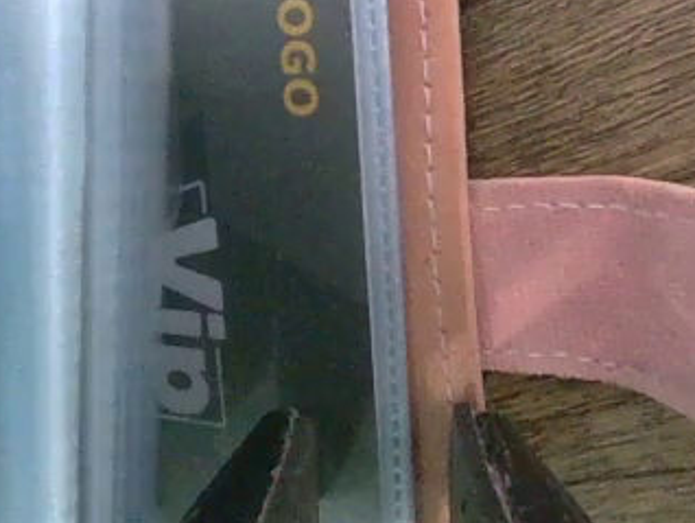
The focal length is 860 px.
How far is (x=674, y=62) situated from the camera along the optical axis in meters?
0.08

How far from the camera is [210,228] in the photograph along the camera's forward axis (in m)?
0.09

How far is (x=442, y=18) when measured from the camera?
8.6 centimetres

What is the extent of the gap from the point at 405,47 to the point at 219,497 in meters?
0.05

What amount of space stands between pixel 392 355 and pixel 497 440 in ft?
0.04

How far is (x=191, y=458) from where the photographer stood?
102 mm

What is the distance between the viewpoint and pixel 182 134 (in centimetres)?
9.1

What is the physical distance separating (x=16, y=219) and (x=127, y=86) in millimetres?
19

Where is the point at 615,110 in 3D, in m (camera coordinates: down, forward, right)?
(-0.015, 0.086, 0.027)

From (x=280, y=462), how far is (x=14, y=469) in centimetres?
3.9

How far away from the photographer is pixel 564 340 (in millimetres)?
91

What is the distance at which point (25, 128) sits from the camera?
91 millimetres

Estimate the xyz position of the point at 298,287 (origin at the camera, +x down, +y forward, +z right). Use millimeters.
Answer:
(3, 92, -5)

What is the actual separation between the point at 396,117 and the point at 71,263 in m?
0.04

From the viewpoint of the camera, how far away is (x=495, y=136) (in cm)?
9.1

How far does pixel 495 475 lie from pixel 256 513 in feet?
0.07

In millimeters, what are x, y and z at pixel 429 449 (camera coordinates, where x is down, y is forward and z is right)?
(20, 95, 9)

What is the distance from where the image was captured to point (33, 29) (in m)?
0.09
